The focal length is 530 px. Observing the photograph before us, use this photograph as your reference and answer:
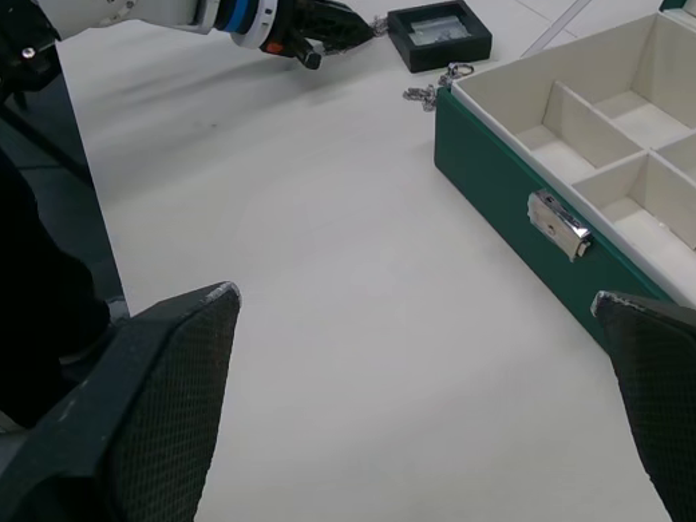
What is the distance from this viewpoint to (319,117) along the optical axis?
37.3 centimetres

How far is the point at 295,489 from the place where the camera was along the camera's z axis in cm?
21.3

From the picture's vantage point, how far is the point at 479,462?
0.211 meters

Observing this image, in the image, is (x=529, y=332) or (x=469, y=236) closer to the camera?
(x=529, y=332)

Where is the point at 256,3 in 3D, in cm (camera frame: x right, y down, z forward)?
(-6.2, -17.4, 35.5)

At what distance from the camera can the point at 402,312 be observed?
26.2 centimetres

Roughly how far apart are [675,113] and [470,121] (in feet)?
0.538

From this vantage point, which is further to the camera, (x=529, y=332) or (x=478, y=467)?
(x=529, y=332)

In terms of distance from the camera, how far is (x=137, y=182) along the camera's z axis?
1.135 feet

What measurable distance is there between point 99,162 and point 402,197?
20.8 cm

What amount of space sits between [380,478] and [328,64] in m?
0.319

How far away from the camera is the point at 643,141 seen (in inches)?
12.67

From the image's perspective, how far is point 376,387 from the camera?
23.7 centimetres

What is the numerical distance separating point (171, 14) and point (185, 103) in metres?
0.068

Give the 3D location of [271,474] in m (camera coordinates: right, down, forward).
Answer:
(-0.032, 0.089, 0.218)

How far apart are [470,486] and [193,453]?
0.523 feet

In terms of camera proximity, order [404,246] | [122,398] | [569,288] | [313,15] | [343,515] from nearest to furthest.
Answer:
[122,398] < [343,515] < [569,288] < [404,246] < [313,15]

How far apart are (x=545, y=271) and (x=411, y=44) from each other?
0.721 feet

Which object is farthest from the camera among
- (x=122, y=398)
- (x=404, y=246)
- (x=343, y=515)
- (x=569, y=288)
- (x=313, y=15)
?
(x=313, y=15)

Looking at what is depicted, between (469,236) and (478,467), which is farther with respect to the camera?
(469,236)

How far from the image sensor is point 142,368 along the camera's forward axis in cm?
6.6

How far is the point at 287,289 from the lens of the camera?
0.911ft

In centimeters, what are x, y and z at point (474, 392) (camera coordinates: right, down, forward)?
(5.7, 5.9, 23.1)
